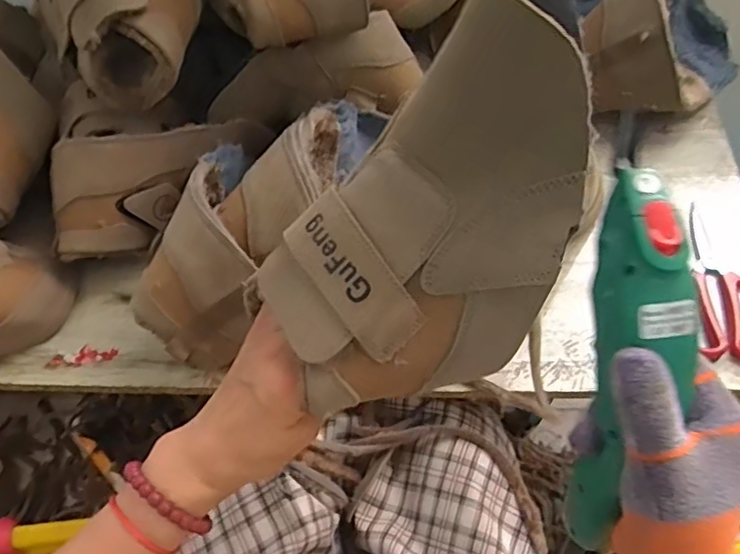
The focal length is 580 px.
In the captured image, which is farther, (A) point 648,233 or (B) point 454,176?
(B) point 454,176

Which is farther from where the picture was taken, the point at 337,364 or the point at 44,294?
the point at 44,294

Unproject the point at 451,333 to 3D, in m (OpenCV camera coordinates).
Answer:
(0.042, 0.030, 0.297)

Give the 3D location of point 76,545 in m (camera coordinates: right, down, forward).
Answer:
(-0.167, 0.153, 0.319)

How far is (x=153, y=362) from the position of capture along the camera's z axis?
562mm

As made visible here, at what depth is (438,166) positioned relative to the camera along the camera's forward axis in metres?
0.29

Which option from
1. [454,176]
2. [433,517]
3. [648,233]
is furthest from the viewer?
[433,517]

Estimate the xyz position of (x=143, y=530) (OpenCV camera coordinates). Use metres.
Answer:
(-0.129, 0.145, 0.321)

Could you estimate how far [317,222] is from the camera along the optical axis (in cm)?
31.7

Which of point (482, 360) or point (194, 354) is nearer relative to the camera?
point (482, 360)

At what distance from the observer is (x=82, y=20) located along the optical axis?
0.52 m

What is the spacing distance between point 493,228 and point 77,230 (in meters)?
0.44

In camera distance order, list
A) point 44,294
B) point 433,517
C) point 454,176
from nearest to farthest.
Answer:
point 454,176
point 433,517
point 44,294

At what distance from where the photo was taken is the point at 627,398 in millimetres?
248

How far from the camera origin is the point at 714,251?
23.64 inches

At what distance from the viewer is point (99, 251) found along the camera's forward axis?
0.58 metres

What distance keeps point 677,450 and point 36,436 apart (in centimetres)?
118.8

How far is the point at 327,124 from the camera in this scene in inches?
22.53

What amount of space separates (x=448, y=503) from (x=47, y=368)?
0.41 metres

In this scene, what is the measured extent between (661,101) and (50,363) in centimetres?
71.1

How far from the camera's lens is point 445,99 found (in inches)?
11.06

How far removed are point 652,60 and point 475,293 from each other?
50.9 centimetres

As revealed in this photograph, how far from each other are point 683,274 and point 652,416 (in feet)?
0.21
